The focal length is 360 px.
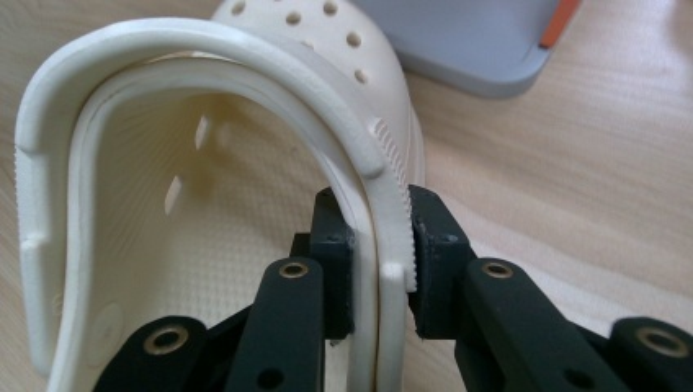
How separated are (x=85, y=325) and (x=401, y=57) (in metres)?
0.191

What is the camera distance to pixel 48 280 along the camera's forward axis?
0.291ft

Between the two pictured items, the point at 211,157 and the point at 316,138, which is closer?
the point at 316,138

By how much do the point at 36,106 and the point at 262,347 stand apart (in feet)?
0.241

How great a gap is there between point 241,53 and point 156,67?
0.024 metres

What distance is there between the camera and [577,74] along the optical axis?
18.6cm

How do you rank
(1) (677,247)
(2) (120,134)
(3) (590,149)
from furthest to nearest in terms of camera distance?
(3) (590,149) → (1) (677,247) → (2) (120,134)

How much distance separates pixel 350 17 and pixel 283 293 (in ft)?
0.354

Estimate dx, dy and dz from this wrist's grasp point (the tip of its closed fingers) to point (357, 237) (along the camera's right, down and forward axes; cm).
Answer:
(-0.6, 0.3, -3.1)

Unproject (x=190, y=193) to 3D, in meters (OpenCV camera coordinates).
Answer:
(-0.076, -0.001, 0.175)

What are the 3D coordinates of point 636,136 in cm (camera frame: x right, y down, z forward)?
(13.7, -2.8, 16.6)

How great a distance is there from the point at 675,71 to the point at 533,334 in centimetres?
20.1

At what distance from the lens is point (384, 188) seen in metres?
0.078

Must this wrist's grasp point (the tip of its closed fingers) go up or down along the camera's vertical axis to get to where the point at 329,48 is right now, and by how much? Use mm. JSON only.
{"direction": "up", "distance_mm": 57}

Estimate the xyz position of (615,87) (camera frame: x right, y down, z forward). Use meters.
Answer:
(0.137, -0.055, 0.179)

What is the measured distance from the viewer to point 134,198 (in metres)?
0.119

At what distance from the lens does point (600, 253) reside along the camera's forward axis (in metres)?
0.147

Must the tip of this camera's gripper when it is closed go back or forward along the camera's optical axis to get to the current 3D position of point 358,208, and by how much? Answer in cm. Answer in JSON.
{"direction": "back", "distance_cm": 3.1}

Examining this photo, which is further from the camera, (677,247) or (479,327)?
(677,247)

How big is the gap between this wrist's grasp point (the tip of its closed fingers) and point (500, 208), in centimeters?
8.1

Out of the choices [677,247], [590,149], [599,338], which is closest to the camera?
[599,338]

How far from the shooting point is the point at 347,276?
7.7 centimetres

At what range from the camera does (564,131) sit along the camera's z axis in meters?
0.174

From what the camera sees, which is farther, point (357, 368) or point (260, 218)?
point (260, 218)

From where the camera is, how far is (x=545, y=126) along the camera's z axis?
17.7 cm

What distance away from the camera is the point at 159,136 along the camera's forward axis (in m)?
0.124

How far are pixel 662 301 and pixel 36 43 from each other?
44.9 centimetres
